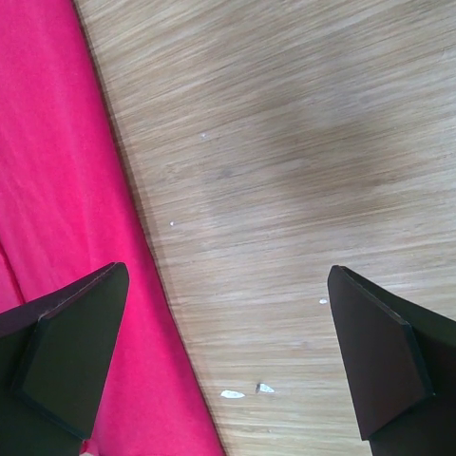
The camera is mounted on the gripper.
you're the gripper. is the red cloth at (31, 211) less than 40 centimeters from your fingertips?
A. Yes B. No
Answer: A
